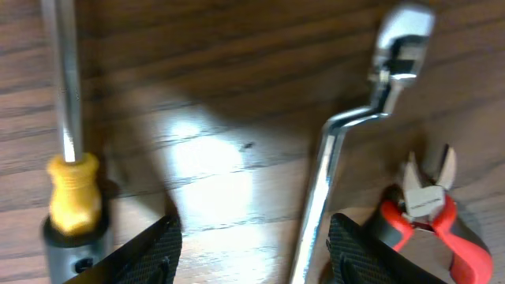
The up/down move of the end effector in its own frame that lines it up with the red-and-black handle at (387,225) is 0.3 centimeters up.
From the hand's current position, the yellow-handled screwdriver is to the left.
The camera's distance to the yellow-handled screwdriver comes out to 7.4 centimeters.
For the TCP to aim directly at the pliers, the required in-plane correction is 6.0 centimeters right and 1.2 centimeters up.
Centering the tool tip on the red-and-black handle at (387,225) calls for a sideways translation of 5.1 centimeters right.
